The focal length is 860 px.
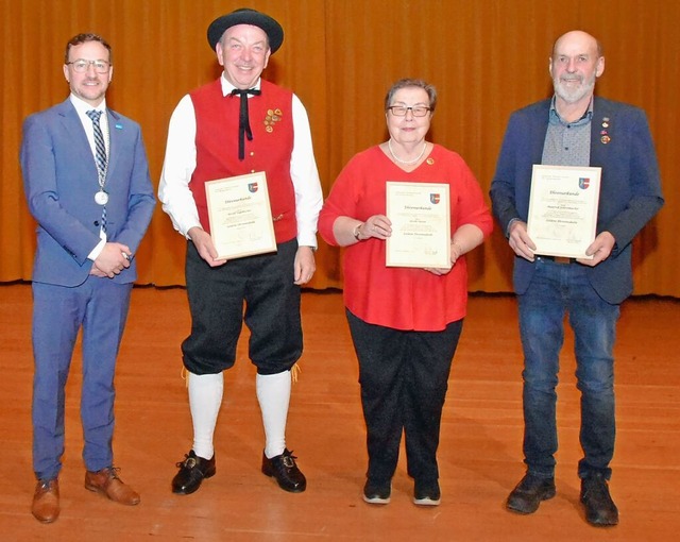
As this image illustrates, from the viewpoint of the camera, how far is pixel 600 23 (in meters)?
6.77

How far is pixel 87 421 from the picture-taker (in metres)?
3.04

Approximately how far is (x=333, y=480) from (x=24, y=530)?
112cm

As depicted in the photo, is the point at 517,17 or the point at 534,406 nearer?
the point at 534,406

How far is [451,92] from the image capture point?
22.9 feet

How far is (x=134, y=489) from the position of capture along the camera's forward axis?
10.5ft

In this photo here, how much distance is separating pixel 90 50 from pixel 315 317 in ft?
12.1

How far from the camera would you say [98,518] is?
298cm

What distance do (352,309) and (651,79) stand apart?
16.0ft

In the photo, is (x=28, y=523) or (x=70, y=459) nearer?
(x=28, y=523)

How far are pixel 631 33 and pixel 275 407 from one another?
495 centimetres

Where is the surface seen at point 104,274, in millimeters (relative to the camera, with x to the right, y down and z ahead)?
(-784, 12, 2869)

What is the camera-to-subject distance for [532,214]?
9.32ft

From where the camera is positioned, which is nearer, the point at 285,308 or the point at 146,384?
the point at 285,308

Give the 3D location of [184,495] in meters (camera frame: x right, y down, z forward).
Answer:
(-0.57, 0.83, 3.17)

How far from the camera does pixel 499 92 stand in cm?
694

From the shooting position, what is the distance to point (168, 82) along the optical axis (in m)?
7.20

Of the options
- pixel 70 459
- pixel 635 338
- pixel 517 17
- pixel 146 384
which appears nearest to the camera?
pixel 70 459

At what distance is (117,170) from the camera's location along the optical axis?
291 cm

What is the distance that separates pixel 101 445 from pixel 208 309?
2.06 ft

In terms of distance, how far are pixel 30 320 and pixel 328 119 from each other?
2855 millimetres

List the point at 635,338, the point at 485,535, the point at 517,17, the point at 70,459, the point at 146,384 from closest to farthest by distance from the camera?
the point at 485,535 → the point at 70,459 → the point at 146,384 → the point at 635,338 → the point at 517,17

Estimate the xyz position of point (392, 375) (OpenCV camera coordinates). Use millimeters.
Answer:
(179, 356, 2932)
